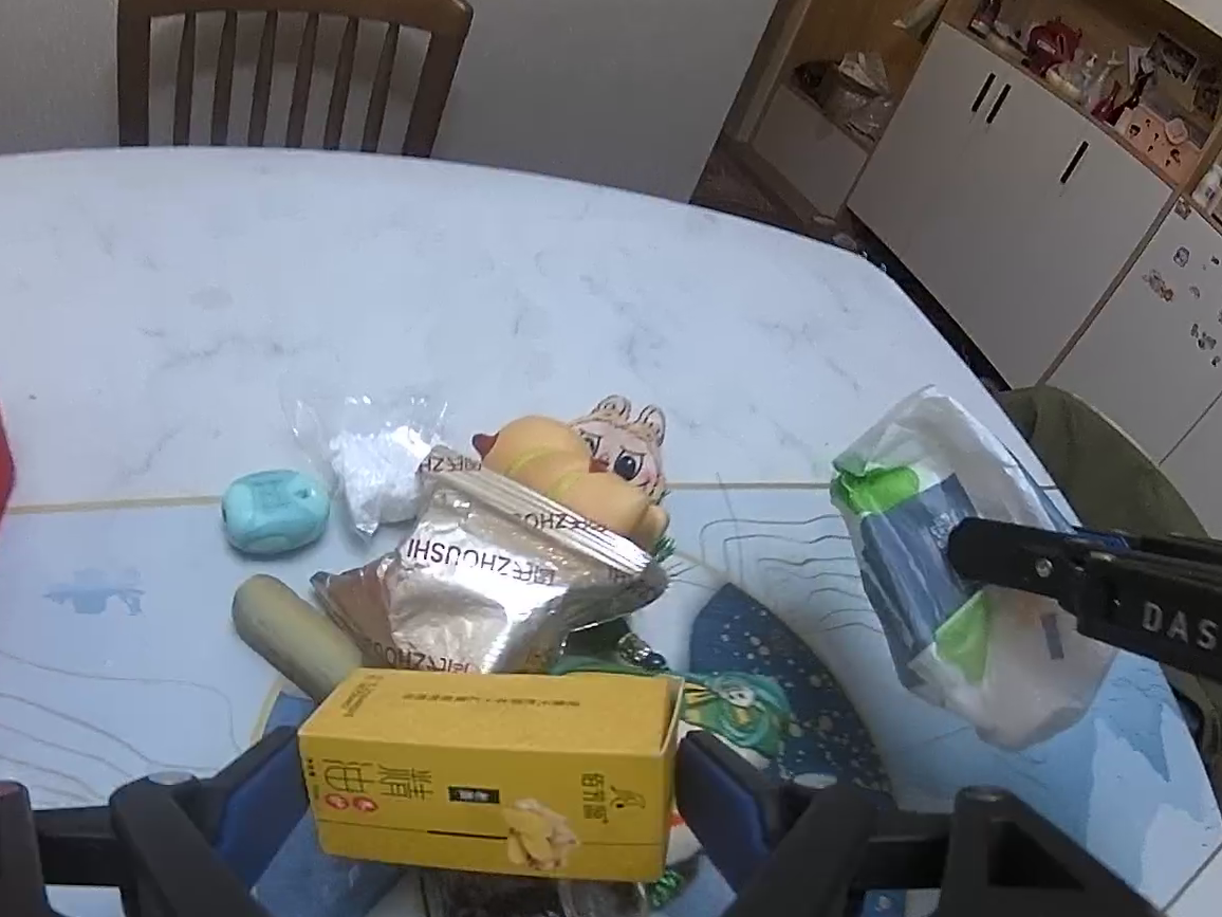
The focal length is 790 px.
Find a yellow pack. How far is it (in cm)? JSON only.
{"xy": [437, 770], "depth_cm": 13.5}
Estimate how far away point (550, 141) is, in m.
1.16
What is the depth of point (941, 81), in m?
1.83
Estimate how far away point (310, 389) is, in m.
0.33
